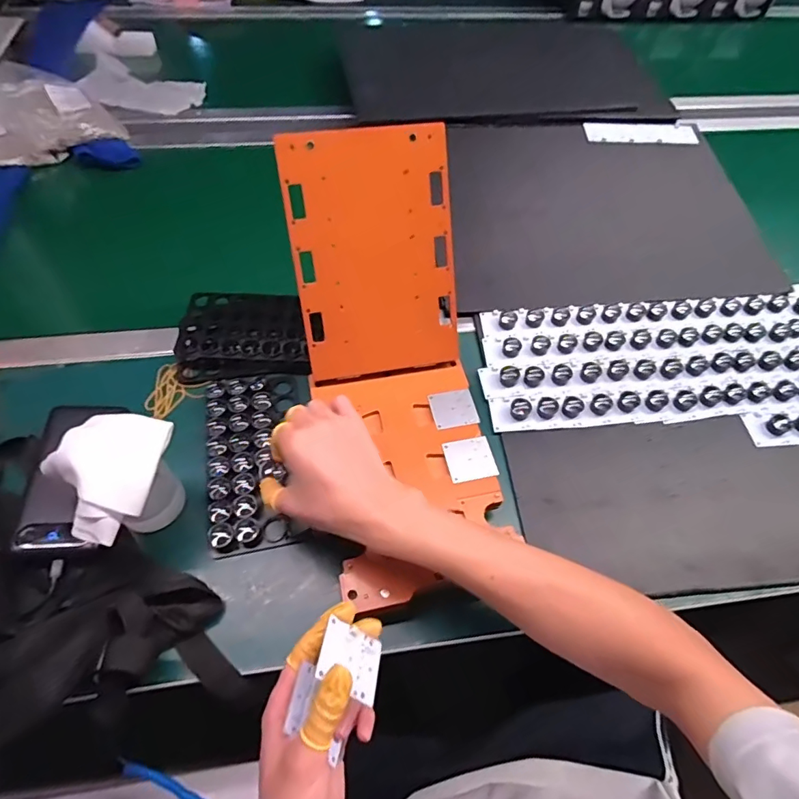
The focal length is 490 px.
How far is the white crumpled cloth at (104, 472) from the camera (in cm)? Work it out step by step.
Opposite edges: (43, 475), (173, 475)
Physical size ≈ 10.6 cm
Apparent size = 173 - 43 = 130 px
Distance from the camera = focal length * physical size / apparent size = 490 * 10.6 / 130 = 40.0 cm
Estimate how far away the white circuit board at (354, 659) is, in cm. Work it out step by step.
Opposite edges: (332, 616), (372, 707)
Physical size ≈ 6.8 cm
Apparent size = sqrt((372 - 332)^2 + (707 - 616)^2) = 99 px
Distance from the camera = focal length * physical size / apparent size = 490 * 6.8 / 99 = 33.7 cm
